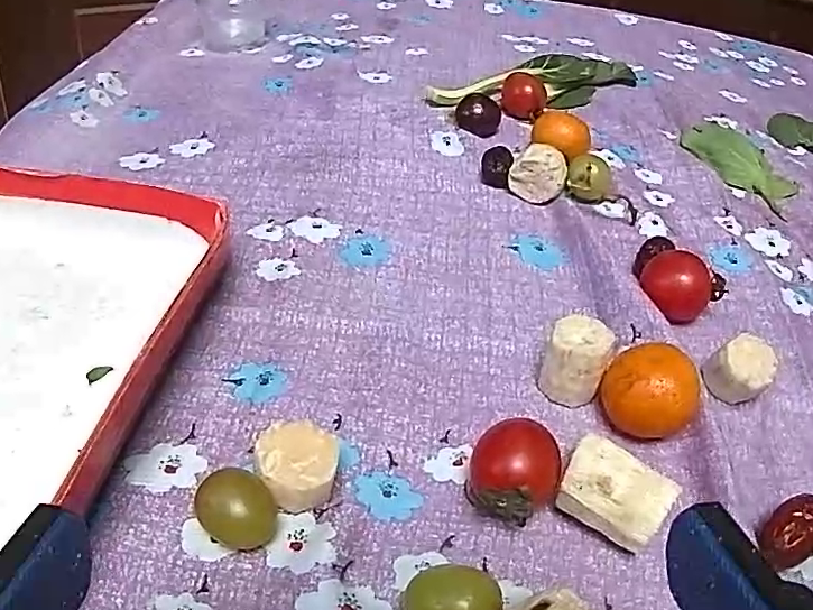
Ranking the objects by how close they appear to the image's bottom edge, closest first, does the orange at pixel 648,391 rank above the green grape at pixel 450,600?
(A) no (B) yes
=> A
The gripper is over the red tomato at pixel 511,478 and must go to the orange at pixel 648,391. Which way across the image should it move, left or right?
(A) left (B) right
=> B
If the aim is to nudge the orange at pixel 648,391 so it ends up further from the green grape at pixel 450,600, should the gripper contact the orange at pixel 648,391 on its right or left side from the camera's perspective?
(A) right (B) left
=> B
